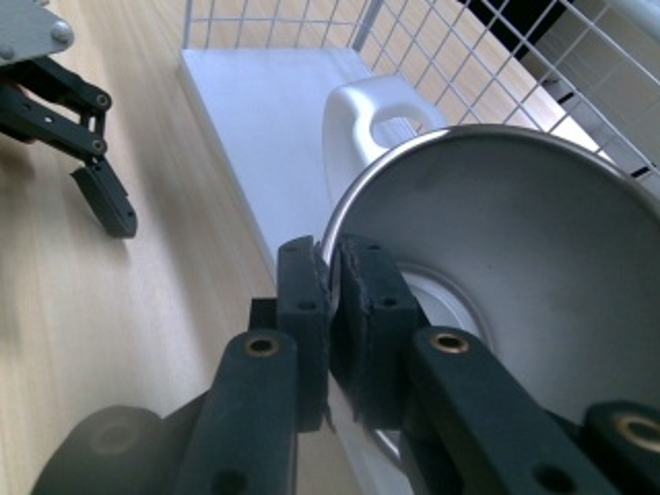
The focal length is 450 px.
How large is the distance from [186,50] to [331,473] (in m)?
0.29

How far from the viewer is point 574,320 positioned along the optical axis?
0.15 meters

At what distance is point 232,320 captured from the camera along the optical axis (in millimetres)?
230

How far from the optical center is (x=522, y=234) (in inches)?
6.15

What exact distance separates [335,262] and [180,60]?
0.28 metres

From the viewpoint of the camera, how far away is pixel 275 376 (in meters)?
0.06

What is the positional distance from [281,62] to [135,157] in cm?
15.6

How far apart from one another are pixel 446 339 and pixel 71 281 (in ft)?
0.66

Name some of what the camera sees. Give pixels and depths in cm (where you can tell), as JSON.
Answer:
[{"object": "white handle", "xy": [378, 118]}, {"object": "steel cup", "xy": [533, 279], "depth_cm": 16.3}]

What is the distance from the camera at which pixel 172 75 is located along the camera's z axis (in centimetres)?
32.1

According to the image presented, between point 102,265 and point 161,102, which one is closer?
point 102,265

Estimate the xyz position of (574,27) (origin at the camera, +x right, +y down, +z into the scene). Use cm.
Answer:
(91.2, -82.6, 176.6)

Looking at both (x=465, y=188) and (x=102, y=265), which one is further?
(x=102, y=265)

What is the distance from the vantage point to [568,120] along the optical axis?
1.550 feet

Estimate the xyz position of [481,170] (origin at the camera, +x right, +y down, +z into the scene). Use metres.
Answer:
(0.046, -0.024, 0.141)

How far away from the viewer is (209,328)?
0.732 feet

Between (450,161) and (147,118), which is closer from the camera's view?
(450,161)

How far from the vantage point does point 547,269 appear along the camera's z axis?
6.13 inches
